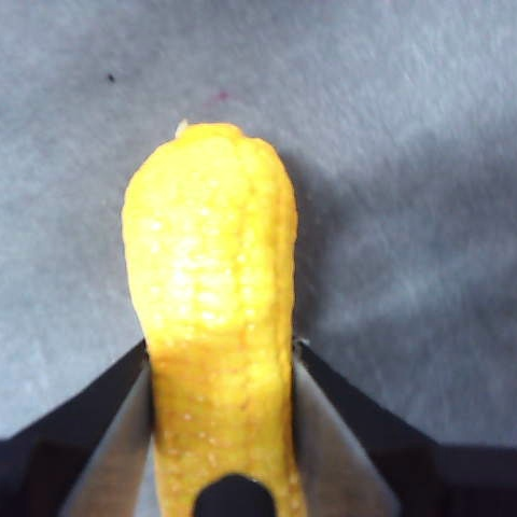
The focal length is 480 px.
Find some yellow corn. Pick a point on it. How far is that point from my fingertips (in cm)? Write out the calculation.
Where the fingertips would meet: pixel (227, 350), depth ≈ 13.4 cm
Yellow corn: pixel (209, 215), depth ≈ 9.9 cm
Forward = object depth − fingertip depth = 9.9 − 13.4 = -3.5 cm
Right of the fingertips ≈ -0.4 cm
Down from the fingertips ≈ -3.4 cm
Straight-line distance = √(forward² + right² + down²) = √((-3.5)² + (-0.4)² + (-3.4)²) = 4.9 cm
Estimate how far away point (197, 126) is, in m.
0.11
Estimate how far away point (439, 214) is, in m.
0.14
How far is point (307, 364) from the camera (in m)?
0.11
